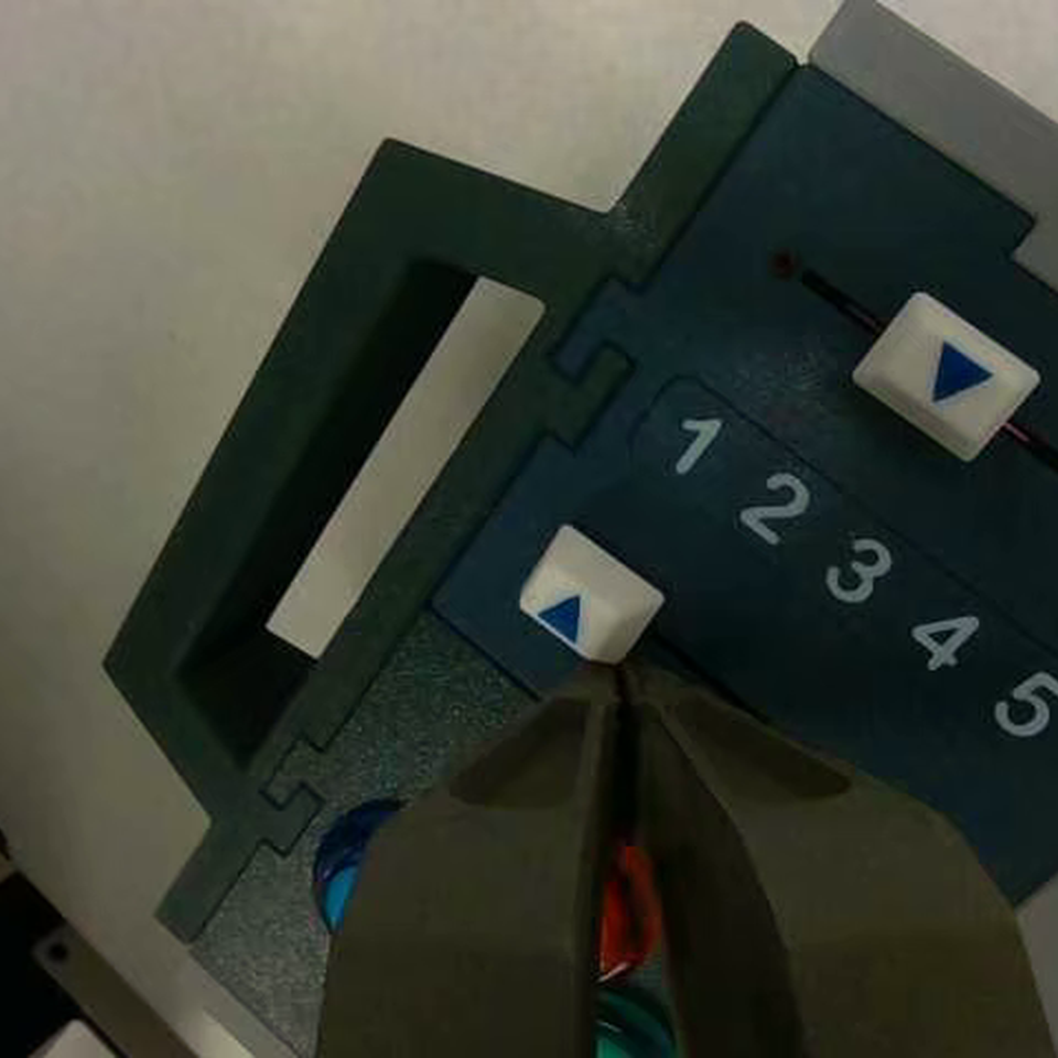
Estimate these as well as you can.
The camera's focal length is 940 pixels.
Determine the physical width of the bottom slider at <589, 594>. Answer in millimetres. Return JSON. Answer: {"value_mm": 19}
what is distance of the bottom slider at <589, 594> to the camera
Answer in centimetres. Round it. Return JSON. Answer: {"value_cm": 14}
